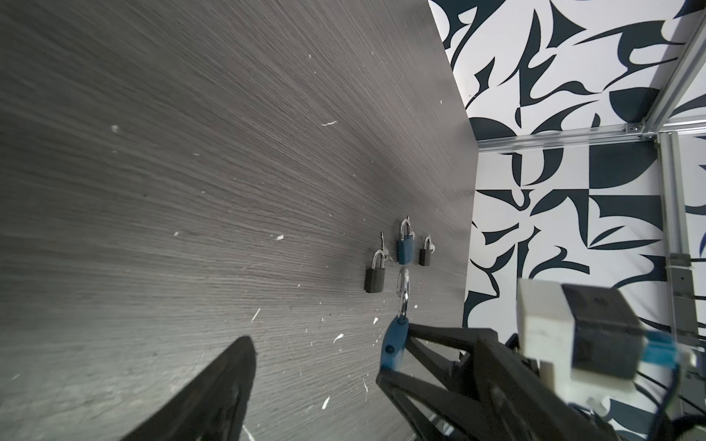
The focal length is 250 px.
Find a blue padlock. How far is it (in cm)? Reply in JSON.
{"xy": [395, 334], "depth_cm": 18.9}
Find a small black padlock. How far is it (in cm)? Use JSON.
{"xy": [425, 253], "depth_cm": 45.0}
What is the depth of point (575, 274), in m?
0.677
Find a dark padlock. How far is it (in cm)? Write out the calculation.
Location: (373, 273)
Endpoints: (373, 292), (377, 250)
Size in pixels = √((377 − 373)² + (292 − 250)²) = 42 px
Real size ≈ 5.2 cm
Distance = focal length × real size ÷ size in pixels = 250 × 5.2 ÷ 42 = 31.0 cm
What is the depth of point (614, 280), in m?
0.631
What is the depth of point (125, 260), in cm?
13.0
